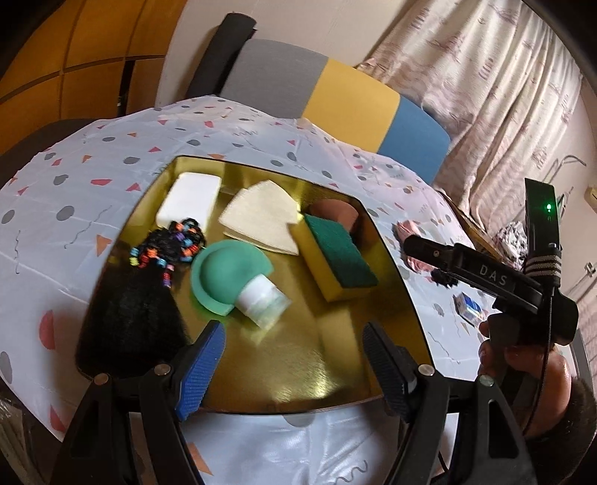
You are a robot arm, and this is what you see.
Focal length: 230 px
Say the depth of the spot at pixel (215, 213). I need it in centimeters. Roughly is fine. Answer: 27 centimeters
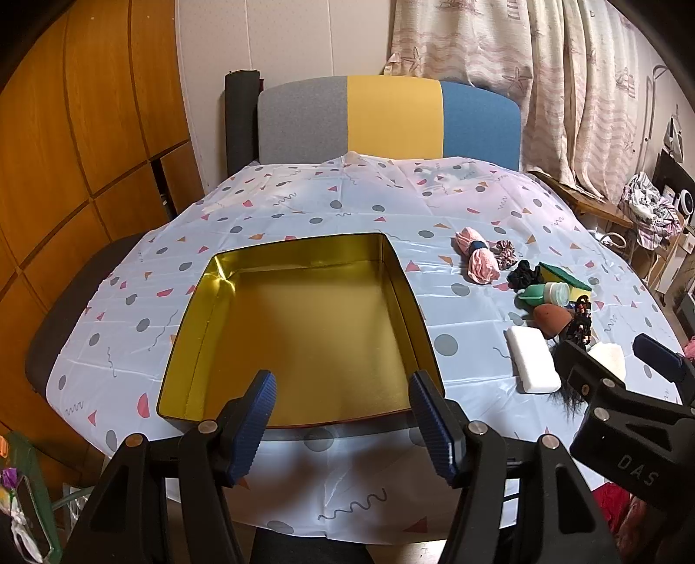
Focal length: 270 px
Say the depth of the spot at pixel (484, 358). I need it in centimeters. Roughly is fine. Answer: 29 centimeters
